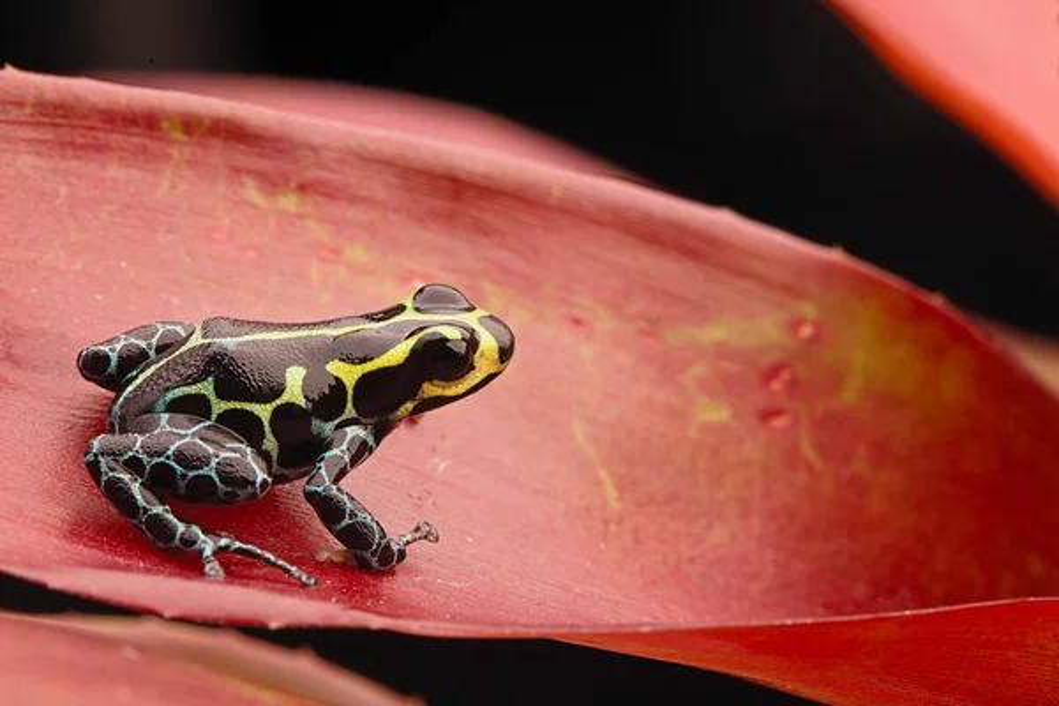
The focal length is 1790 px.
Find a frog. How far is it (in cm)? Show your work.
Position in the image: (277, 415)
Edges: (87, 465), (510, 355)
Apparent size = √((510 - 87)² + (465 - 355)²) = 437 px
Physical size ≈ 1.8 cm
Distance from the camera = focal length · physical size / apparent size = 1790 · 1.8 / 437 = 7.4 cm
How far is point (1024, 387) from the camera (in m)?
0.080
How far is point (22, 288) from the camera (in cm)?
6.9
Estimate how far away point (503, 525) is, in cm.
7.0
